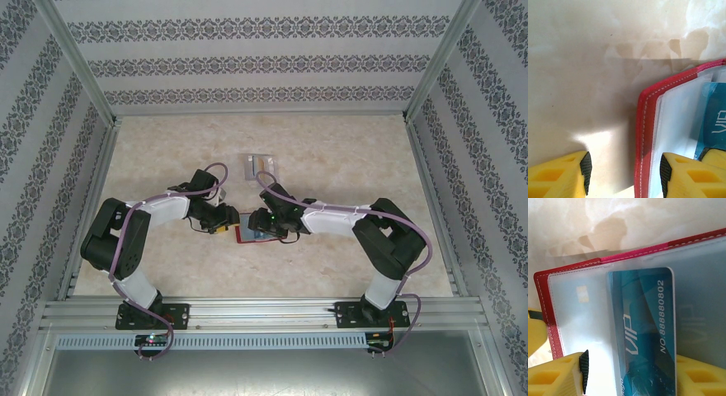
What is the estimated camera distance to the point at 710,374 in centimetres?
6.7

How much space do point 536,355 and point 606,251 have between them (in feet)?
0.505

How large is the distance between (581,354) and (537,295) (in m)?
0.103

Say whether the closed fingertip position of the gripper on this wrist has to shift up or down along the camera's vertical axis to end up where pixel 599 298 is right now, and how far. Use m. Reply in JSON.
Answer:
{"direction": "up", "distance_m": 0.035}

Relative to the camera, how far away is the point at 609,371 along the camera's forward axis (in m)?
0.116

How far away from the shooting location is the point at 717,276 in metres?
0.075

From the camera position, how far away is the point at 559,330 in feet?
0.412

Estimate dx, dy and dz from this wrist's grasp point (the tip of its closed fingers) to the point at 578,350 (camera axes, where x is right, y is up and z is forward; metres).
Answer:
(-0.035, -0.005, 0.031)

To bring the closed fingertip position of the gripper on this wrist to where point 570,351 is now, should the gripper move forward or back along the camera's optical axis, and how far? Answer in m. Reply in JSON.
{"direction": "forward", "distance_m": 0.034}

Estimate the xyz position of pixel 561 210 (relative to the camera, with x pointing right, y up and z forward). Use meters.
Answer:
(-0.049, 0.065, 0.120)

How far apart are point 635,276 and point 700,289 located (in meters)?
0.035

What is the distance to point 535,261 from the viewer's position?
148 millimetres

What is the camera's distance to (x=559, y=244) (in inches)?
5.02

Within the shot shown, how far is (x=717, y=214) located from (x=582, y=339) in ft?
0.363

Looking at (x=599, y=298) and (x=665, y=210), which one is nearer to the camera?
(x=665, y=210)

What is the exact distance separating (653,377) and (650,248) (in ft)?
0.211

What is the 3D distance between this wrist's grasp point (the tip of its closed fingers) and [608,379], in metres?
0.039

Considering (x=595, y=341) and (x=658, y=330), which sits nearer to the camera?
(x=658, y=330)

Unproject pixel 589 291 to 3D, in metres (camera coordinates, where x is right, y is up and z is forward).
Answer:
(-0.025, 0.003, 0.109)

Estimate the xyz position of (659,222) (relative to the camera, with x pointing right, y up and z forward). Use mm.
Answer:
(17, 40, 87)

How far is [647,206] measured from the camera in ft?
0.289

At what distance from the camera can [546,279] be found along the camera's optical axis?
0.118 meters

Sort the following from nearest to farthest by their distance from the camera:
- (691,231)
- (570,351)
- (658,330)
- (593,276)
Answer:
1. (658,330)
2. (691,231)
3. (593,276)
4. (570,351)

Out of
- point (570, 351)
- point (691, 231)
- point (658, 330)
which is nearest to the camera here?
point (658, 330)

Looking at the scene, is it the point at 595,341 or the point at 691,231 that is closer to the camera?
the point at 691,231

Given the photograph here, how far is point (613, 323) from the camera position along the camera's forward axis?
0.104 m

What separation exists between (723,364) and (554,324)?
11.3 centimetres
